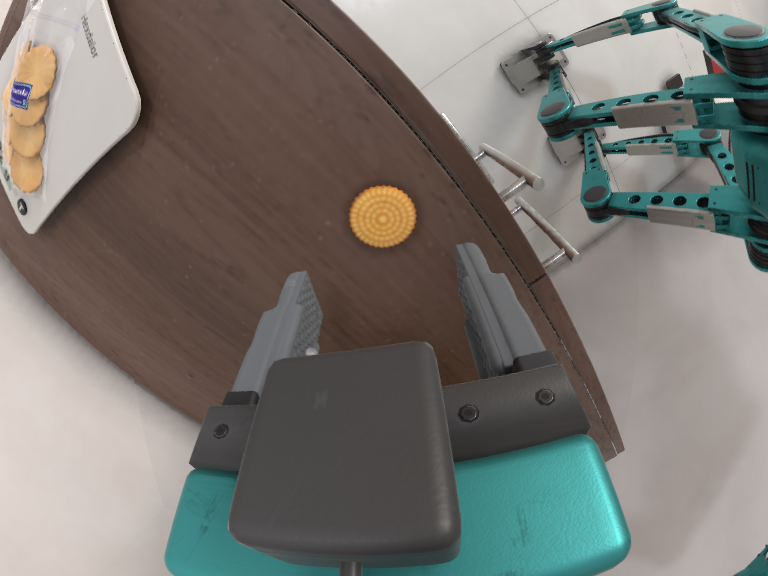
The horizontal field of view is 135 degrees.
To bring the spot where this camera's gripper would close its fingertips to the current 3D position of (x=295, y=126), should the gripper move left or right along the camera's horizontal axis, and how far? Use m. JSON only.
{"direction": "left", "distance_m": 0.054}

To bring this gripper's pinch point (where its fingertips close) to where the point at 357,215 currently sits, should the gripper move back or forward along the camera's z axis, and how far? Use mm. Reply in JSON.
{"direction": "forward", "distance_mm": 45}

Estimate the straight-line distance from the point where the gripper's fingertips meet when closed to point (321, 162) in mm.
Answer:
89

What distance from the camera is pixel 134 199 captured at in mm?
193

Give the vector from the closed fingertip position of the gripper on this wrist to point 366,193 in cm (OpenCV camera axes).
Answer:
(-1.1, -5.5, 3.7)

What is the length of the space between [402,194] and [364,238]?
3.9cm

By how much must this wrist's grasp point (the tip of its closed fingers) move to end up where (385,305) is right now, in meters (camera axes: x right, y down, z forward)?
(0.001, 0.017, 0.092)

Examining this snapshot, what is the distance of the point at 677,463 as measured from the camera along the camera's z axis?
0.445 metres

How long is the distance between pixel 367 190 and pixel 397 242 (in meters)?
0.041

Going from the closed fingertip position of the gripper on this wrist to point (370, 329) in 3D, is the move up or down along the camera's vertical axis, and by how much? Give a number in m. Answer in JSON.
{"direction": "down", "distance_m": 0.037}

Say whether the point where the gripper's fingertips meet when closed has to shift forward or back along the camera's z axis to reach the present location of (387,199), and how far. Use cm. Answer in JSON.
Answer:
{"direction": "forward", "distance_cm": 3.9}

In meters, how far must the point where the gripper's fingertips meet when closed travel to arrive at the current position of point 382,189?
0.068

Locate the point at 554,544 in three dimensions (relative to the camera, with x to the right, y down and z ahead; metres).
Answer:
(0.028, 0.043, 0.037)

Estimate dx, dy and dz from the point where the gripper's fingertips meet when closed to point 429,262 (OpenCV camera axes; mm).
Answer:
(32, -15, 71)

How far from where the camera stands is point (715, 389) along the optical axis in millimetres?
464

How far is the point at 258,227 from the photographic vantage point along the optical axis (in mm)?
212

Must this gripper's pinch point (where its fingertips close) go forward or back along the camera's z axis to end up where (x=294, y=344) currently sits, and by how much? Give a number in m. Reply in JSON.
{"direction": "back", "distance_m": 0.036}

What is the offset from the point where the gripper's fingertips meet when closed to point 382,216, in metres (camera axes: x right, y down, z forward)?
(-0.001, -0.042, 0.046)

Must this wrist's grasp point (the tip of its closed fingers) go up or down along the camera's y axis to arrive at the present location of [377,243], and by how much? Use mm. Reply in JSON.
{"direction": "up", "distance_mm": 26}

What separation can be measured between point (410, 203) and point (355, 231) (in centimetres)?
4.0
